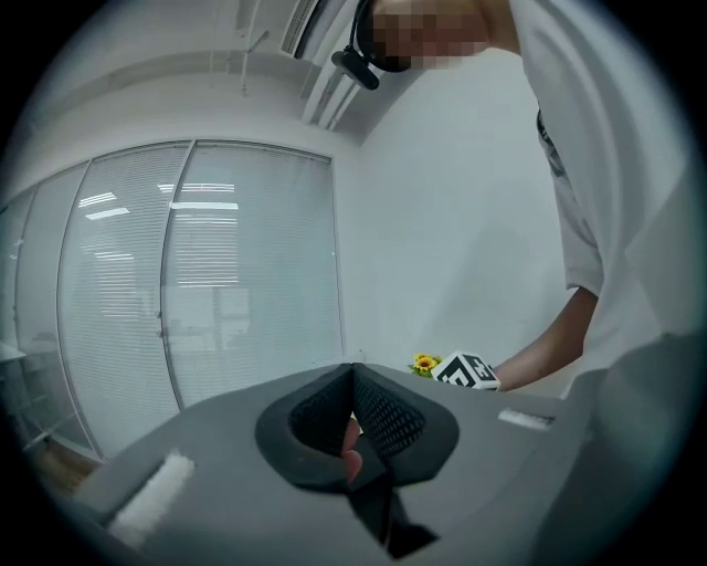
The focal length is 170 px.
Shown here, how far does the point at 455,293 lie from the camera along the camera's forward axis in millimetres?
685

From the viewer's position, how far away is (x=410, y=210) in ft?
2.866

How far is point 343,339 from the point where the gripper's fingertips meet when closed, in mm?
1075

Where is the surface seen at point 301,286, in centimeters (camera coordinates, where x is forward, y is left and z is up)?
(108.4, 35.4, -3.7)

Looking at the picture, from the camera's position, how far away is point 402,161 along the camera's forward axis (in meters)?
0.867

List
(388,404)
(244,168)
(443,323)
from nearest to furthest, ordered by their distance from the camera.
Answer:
1. (388,404)
2. (443,323)
3. (244,168)

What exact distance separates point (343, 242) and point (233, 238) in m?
0.732

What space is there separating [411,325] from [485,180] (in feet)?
2.632

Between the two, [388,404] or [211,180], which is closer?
[388,404]

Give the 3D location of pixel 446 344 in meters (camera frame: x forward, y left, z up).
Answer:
(0.718, -0.448, -0.305)

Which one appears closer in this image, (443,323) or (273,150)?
(443,323)

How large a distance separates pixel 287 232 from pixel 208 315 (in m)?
0.723

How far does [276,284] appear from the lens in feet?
3.314

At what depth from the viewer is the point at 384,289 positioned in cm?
109.6

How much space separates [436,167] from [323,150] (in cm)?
104.1

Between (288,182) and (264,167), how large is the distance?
23.2 centimetres

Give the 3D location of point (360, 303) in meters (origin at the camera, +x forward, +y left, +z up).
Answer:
(1.183, -0.048, -0.158)

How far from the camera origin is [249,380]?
800 millimetres

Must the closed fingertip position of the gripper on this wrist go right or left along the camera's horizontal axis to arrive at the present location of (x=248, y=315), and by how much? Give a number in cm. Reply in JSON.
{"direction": "left", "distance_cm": 63.9}

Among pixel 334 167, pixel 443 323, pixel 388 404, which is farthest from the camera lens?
pixel 334 167

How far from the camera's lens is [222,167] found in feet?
2.857

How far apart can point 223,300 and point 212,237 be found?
397mm

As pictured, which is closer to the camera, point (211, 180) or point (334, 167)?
point (211, 180)

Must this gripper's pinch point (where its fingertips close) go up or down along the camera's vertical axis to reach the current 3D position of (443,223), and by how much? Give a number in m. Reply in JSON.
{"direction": "up", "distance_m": 0.328}

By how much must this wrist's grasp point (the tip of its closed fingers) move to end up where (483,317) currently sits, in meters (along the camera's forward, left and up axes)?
(0.467, -0.523, -0.097)

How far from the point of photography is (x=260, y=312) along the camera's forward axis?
3.056 feet

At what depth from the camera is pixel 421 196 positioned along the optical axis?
0.802m
